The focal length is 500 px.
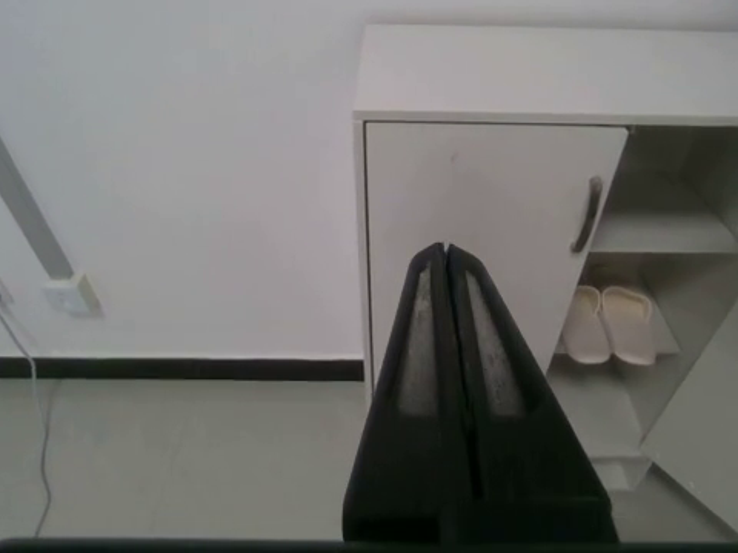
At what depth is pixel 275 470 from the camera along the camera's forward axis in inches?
37.43

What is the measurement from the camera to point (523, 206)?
47.1cm

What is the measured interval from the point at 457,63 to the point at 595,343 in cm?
45.8

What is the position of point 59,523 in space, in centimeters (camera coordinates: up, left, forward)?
(-42.6, 53.2, 90.3)

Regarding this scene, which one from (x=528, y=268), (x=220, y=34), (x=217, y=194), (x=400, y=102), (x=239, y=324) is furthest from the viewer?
(x=239, y=324)

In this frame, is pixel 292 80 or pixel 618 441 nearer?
pixel 292 80

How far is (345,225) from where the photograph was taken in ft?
2.697

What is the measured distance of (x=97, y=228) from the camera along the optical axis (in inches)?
33.48

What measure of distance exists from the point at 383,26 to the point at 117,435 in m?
0.892

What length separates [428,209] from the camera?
474 millimetres

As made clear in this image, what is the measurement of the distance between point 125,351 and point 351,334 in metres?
0.463

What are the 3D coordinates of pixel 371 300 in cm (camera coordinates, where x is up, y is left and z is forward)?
(-2.6, -0.3, 55.0)

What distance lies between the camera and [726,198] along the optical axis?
62.7 centimetres

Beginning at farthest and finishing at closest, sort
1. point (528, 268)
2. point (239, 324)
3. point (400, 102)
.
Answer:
point (239, 324), point (528, 268), point (400, 102)

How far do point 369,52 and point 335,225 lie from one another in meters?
0.347

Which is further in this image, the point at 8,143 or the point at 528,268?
the point at 8,143

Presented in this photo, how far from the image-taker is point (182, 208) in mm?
818

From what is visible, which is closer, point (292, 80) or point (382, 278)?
point (382, 278)

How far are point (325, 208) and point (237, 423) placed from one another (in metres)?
0.493

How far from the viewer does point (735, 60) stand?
1.681ft

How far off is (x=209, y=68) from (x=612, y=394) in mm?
844

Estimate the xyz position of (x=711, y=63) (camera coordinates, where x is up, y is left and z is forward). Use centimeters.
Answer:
(22.3, -35.7, 50.6)

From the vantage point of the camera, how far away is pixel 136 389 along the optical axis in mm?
1086
